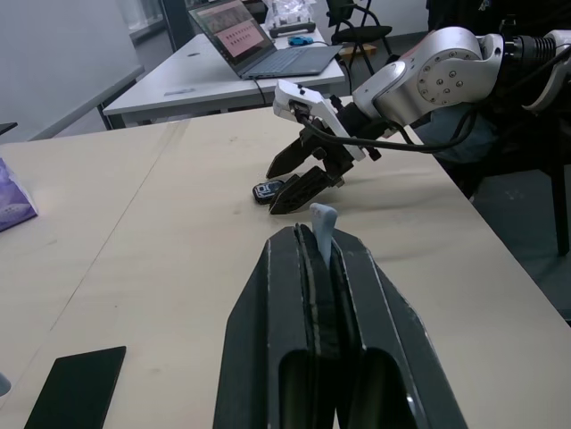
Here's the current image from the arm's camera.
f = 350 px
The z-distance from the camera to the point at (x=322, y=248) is three inches.
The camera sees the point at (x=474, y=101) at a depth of thirteen inches.
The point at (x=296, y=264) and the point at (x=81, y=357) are eleven inches apart.
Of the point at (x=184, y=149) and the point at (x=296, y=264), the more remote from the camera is the point at (x=184, y=149).
